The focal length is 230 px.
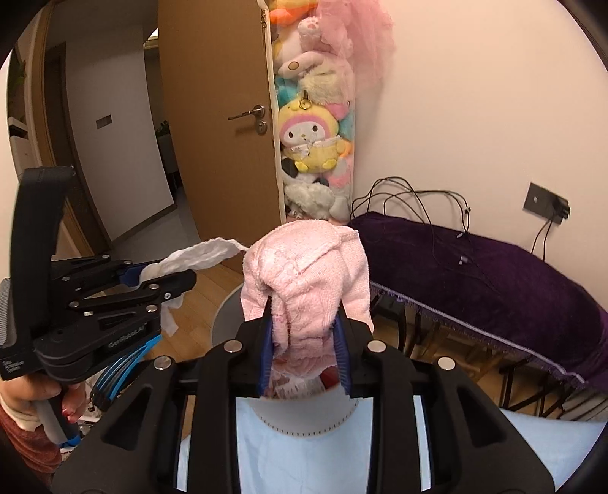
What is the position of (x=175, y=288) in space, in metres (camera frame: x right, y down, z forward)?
(-0.094, 0.033, 0.150)

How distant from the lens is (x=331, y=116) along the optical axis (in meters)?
0.53

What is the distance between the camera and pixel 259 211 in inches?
40.98

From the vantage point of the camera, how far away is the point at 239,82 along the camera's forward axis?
2.345 feet

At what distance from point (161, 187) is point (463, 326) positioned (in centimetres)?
281.1

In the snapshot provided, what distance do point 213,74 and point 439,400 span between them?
1.13 meters

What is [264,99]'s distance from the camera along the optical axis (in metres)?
0.71

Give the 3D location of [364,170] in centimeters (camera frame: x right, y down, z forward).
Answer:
(21.0, -25.7, 77.1)

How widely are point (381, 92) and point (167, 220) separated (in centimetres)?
244.0

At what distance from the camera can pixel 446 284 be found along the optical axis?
1.677 feet

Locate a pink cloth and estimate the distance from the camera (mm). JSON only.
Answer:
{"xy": [308, 274], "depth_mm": 108}

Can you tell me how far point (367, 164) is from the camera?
755 mm

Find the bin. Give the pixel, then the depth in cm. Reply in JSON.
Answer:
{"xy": [224, 323], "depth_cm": 32.2}

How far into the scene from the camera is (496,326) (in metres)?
0.43

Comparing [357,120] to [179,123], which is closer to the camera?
[357,120]

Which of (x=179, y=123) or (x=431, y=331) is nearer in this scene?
(x=431, y=331)

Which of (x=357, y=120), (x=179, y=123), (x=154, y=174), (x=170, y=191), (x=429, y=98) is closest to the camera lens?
(x=429, y=98)

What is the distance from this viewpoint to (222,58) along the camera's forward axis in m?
0.68

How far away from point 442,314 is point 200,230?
5.092 feet
